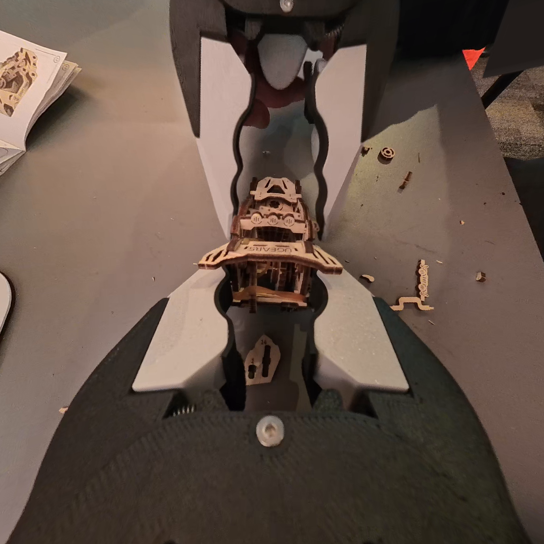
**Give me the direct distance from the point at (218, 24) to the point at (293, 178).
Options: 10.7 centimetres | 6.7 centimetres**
10.7 centimetres

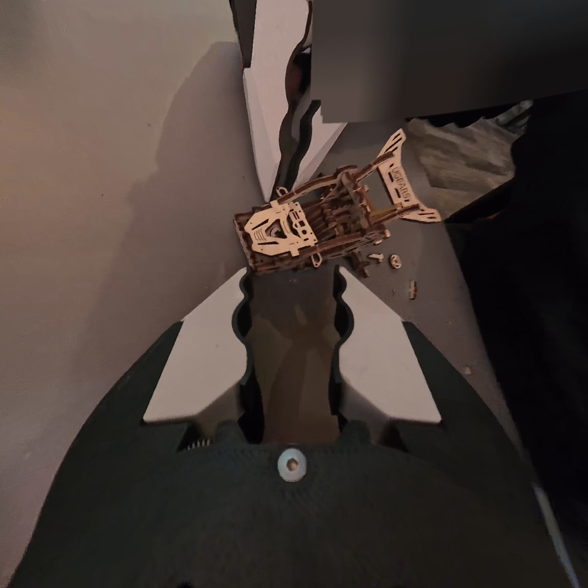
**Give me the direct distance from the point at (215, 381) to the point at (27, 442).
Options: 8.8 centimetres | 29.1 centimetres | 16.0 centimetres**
8.8 centimetres

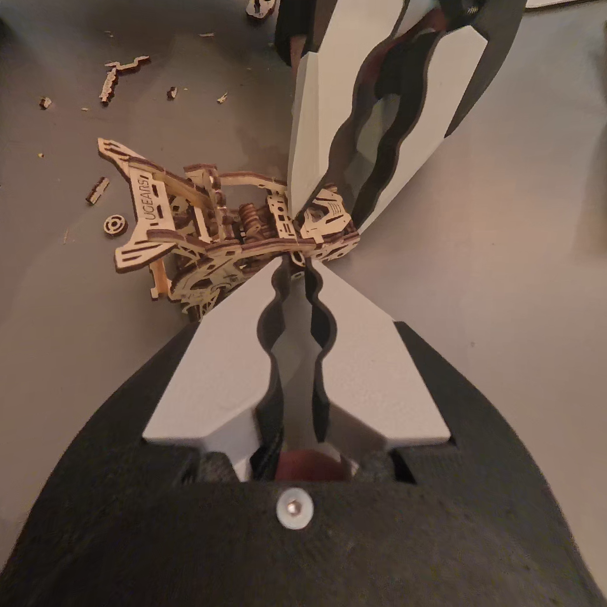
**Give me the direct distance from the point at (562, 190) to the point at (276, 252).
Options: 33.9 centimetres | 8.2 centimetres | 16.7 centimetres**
16.7 centimetres

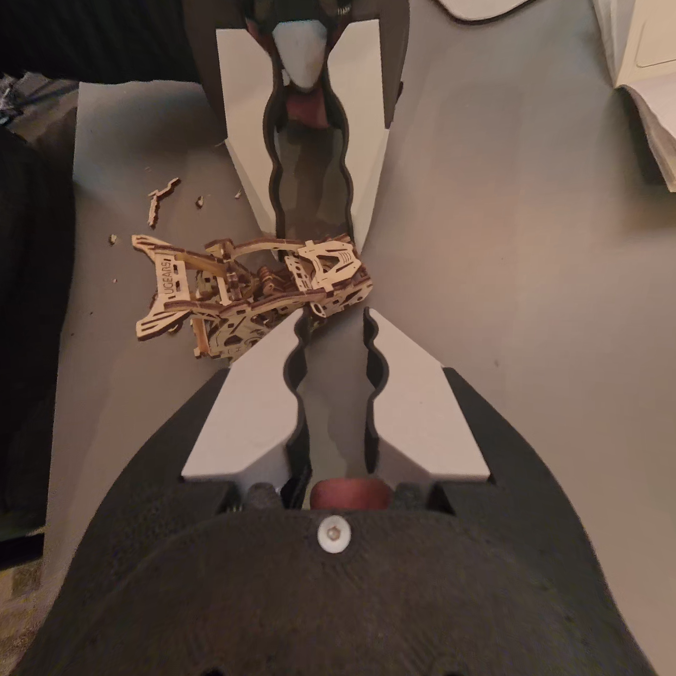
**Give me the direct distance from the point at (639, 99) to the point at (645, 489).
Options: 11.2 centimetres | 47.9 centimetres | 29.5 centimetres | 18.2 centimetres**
18.2 centimetres

